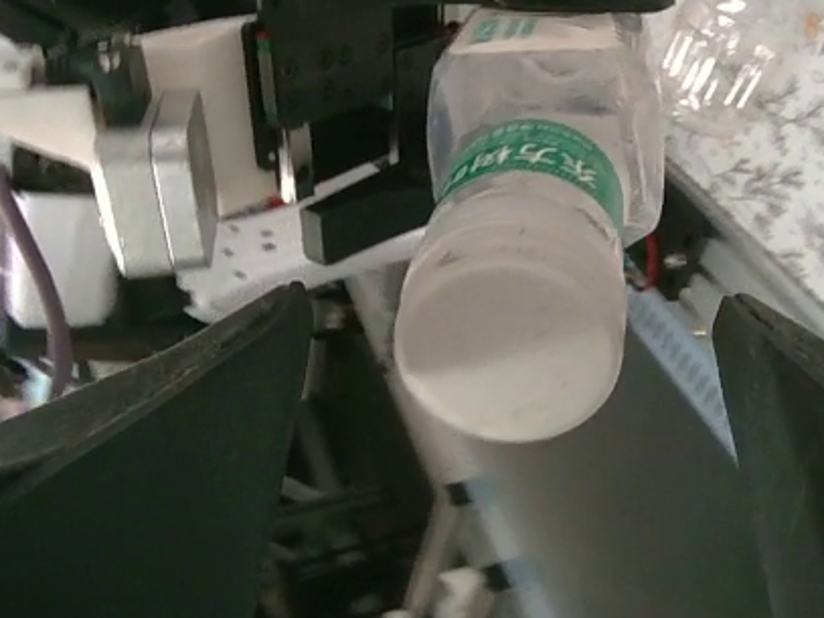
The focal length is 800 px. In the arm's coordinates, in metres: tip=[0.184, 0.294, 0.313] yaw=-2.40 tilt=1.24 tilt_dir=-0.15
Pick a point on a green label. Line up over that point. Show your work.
Green label: pixel (527, 148)
Where the gripper would land: (510, 304)
Error right in the image ~ -0.010 m (measured in the arm's xy plane; from this camera angle, the point appears right of the landing spot)
Error up in the image ~ 0.029 m
Image right, in the arm's axes = (cos(yaw), sin(yaw)) = (cos(-2.40), sin(-2.40)) = (-0.737, -0.675)
Image up, in the arm's axes = (-sin(yaw), cos(yaw)) = (0.675, -0.737)
Move = error right * image right + error up * image up = -0.010 * (-0.737, -0.675) + 0.029 * (0.675, -0.737) = (0.027, -0.015) m
Target = tip + move = (0.184, 0.294) + (0.027, -0.015) = (0.211, 0.279) m
Distance to move = sqrt(0.027**2 + (-0.015)**2) = 0.031 m
Lined up already (within 0.02 m)? 0.031 >= 0.02, so no
